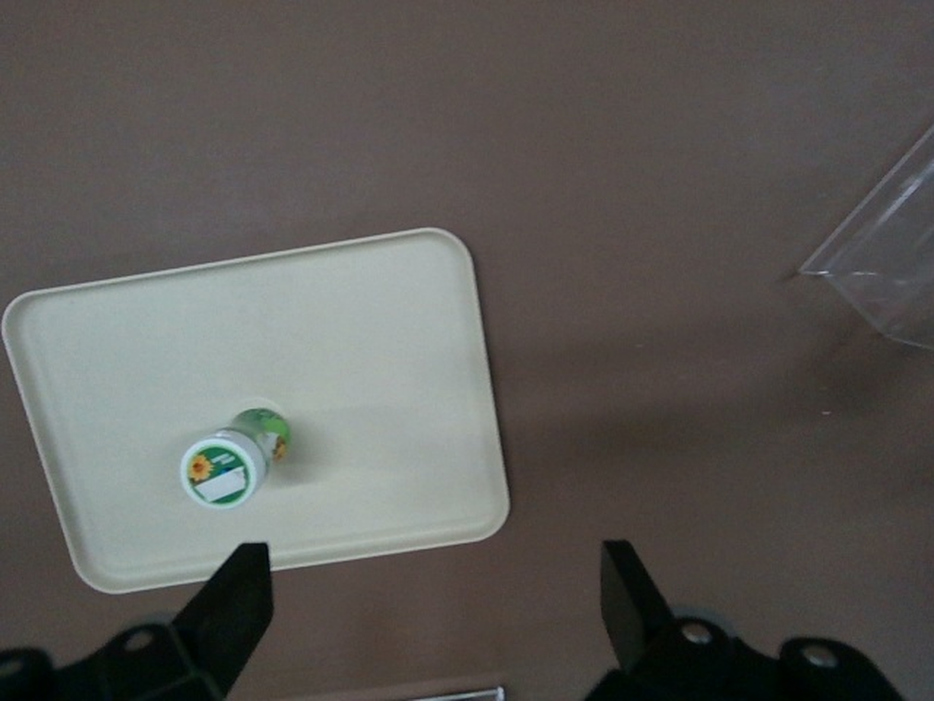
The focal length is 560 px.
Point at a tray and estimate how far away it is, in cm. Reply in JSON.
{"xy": [352, 336], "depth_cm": 46.1}
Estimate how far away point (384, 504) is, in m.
0.487
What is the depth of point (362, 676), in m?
0.521
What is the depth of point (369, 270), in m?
0.452
